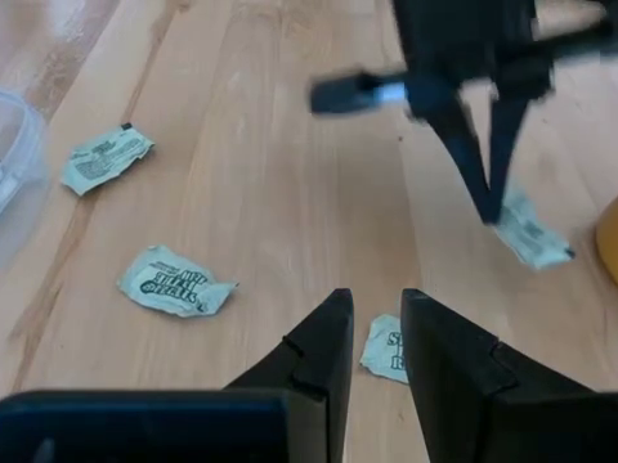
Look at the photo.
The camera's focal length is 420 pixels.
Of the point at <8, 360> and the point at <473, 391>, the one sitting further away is the point at <8, 360>.
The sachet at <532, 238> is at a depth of 214 mm.
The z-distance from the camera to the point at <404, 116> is 317 mm.
